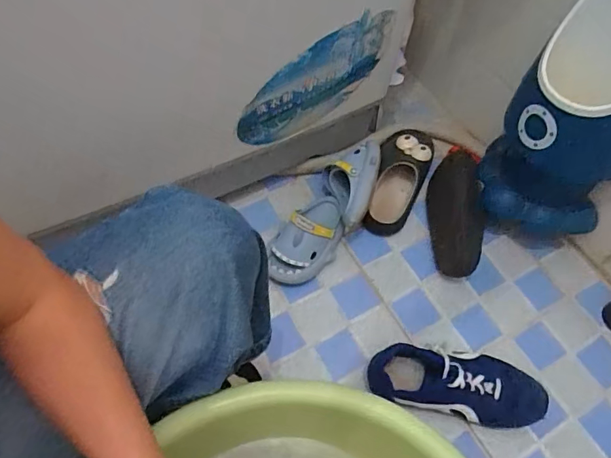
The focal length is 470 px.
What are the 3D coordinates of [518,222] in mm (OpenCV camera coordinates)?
(396, -12, 862)

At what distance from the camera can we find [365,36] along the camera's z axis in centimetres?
69.7

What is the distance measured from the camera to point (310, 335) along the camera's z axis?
2.548 ft

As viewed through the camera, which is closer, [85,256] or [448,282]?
[85,256]

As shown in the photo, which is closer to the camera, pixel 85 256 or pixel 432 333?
pixel 85 256

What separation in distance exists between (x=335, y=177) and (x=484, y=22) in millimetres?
670

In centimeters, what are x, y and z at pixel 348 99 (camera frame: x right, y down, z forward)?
(7.3, -22.3, 80.1)

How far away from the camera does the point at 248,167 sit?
32.40 inches

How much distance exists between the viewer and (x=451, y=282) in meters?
0.83

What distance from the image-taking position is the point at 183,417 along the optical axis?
1.392 feet

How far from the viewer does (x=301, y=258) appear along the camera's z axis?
802mm

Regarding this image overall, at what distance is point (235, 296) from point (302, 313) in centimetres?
42.1

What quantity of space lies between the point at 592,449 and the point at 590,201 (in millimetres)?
400

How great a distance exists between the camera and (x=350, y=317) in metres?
0.80

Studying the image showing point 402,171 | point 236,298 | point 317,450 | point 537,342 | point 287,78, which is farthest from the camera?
point 402,171

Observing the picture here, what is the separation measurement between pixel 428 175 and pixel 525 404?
17.08 inches

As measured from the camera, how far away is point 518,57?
123.3 cm

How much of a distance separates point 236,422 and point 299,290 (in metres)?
0.38

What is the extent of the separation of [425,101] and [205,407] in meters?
0.86

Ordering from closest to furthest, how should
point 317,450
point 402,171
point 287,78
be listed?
point 317,450 < point 287,78 < point 402,171

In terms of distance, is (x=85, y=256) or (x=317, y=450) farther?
(x=317, y=450)

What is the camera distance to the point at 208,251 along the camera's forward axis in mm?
385

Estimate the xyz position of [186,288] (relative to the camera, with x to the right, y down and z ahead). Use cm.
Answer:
(-9.8, 4.9, 38.7)
